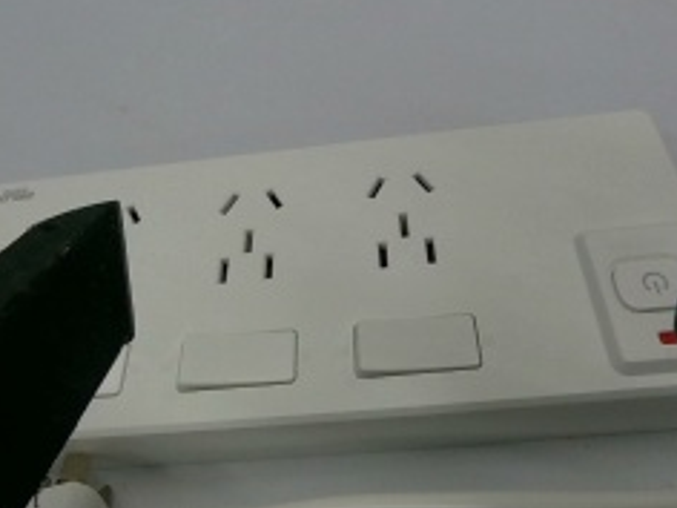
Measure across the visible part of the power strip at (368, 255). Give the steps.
True size ≈ 8.6 cm
Endpoints: (360, 142), (384, 445)
Size in the image = √((384 - 360)² + (445 - 142)²) = 304 px
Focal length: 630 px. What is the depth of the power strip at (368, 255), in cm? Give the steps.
Depth = focal length · true size / size in the image = 630 · 8.6 / 304 = 17.8 cm
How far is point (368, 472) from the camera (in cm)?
15.5
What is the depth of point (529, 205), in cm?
16.9
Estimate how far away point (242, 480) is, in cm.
15.8
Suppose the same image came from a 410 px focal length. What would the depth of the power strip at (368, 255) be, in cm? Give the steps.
Depth = focal length · true size / size in the image = 410 · 8.6 / 304 = 11.6 cm
